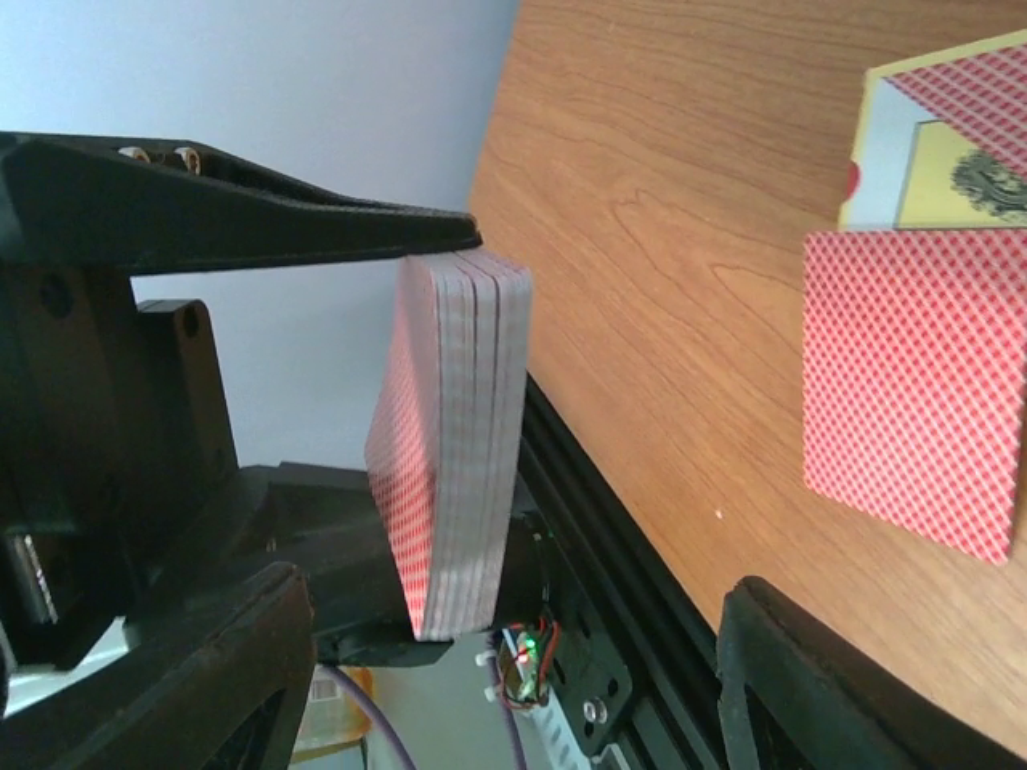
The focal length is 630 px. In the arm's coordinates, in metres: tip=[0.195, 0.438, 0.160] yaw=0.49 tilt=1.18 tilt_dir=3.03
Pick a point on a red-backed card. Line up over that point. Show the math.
Red-backed card: at (915, 345)
Spot straight below the gripper: right of the picture
Gap right in the picture ≈ -0.017 m
Gap up in the picture ≈ 0.052 m
Picture right, in the arm's axes = (cos(yaw), sin(yaw)) = (cos(0.49), sin(0.49)) = (0.882, 0.471)
Picture up, in the arm's axes = (-sin(yaw), cos(yaw)) = (-0.471, 0.882)
Move = gap right × picture right + gap up × picture up = -0.017 × (0.882, 0.471) + 0.052 × (-0.471, 0.882) = (-0.039, 0.038) m
New position = tip + move = (0.195, 0.438) + (-0.039, 0.038) = (0.156, 0.476) m
Distance to move = √((-0.039)² + 0.038²) = 0.054 m
Lined up to begin with (within 0.02 m)? 0.054 ≥ 0.02, so no
